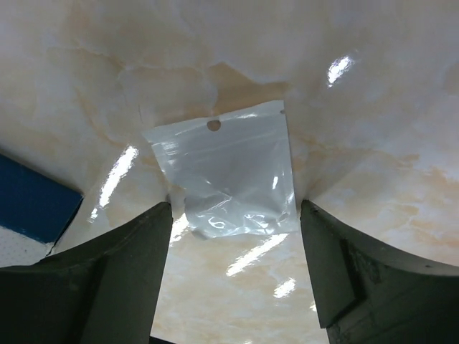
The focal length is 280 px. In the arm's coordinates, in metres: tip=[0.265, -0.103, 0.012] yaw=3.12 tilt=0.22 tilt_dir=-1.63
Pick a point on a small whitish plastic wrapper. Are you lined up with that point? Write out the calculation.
Small whitish plastic wrapper: at (228, 159)
Going straight down, the gripper lands at: (234, 208)
Gap right in the image ≈ -0.003 m
Gap up in the image ≈ 0.031 m
Image right, in the arm's axes = (cos(yaw), sin(yaw)) = (cos(3.12), sin(3.12)) = (-1.000, 0.022)
Image up, in the arm's axes = (-sin(yaw), cos(yaw)) = (-0.022, -1.000)
Move = gap right · image right + gap up · image up = -0.003 · (-1.000, 0.022) + 0.031 · (-0.022, -1.000) = (0.002, -0.031) m
Target = tip + move = (0.265, -0.103) + (0.002, -0.031) = (0.267, -0.134) m
Length of the move = √(0.002² + (-0.031)²) = 0.031 m
Lined up (within 0.02 m)? 0.031 ≥ 0.02, so no
